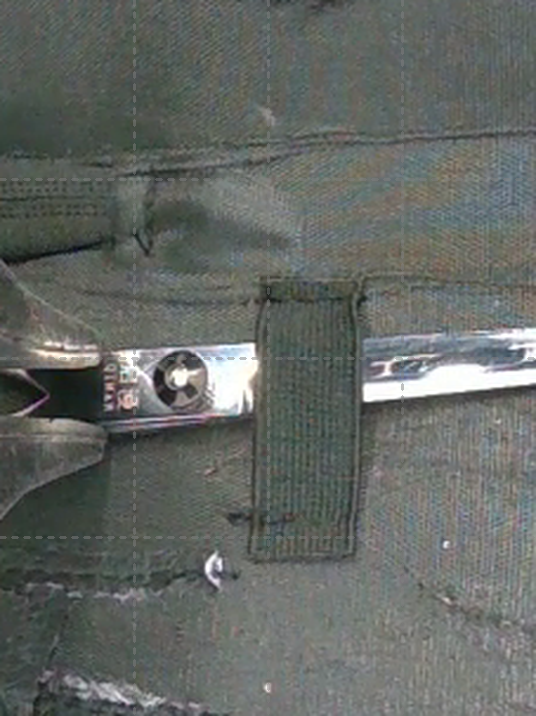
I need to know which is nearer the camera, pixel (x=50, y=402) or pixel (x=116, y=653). pixel (x=50, y=402)
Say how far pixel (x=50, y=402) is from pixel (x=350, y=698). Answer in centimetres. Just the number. 5.8
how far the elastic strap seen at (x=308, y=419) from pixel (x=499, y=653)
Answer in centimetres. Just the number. 4.2
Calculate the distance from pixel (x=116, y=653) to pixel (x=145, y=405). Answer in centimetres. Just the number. 3.8
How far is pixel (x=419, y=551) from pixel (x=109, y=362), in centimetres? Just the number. 5.5
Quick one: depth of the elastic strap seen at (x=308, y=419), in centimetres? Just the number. 13.7
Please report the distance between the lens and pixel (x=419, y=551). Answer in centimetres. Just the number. 12.8
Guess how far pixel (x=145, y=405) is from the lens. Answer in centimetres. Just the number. 14.2
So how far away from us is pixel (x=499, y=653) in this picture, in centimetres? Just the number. 12.2
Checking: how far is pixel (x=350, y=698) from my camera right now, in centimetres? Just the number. 12.6
